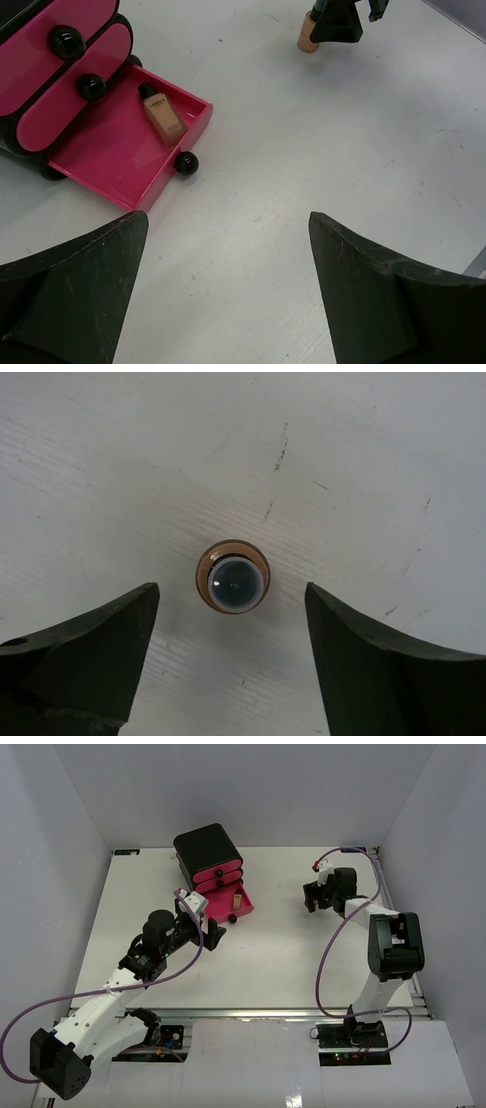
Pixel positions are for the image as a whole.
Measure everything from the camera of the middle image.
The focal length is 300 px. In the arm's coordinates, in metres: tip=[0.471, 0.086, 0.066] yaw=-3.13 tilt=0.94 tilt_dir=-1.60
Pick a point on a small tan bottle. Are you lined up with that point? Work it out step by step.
Small tan bottle: at (232, 576)
Where the gripper would land if it went straight down: (230, 591)
Error right in the picture: about 0.000 m
Error up in the picture: about 0.007 m
Picture right, in the arm's axes = (cos(yaw), sin(yaw)) = (cos(-3.13), sin(-3.13)) = (-1.000, -0.012)
Picture up, in the arm's axes = (-sin(yaw), cos(yaw)) = (0.012, -1.000)
Move = error right * picture right + error up * picture up = 0.000 * (-1.000, -0.012) + 0.007 * (0.012, -1.000) = (0.000, -0.007) m
New position = tip + move = (0.471, 0.086) + (0.000, -0.007) = (0.471, 0.079) m
Distance to move = sqrt(0.000^2 + (-0.007)^2) = 0.007 m
Lined up (within 0.02 m)? 0.007 < 0.02, so yes
